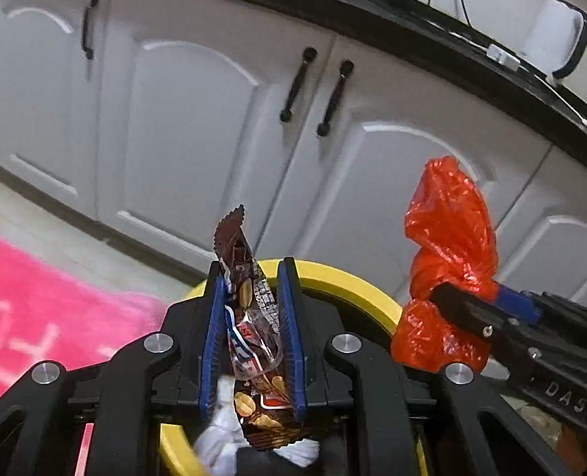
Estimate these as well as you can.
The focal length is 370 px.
If I'm looking through this camera, how far away is the brown candy wrapper at (255,345)? Answer: 99 millimeters
Does the spot at (307,395) appear closer to the camera than the spot at (538,264) in this picture? Answer yes or no. Answer: yes
Estimate how far from the lens the spot at (130,304) is. Answer: 244 millimeters
What is the depth value of the spot at (95,332)? Answer: 211 millimeters
Tell me how far into the scene the spot at (168,368) sits, measured from the camera. Answer: 75 millimeters
The spot at (266,22) is less than 900 millimeters from camera, true? Answer yes or no. Answer: yes
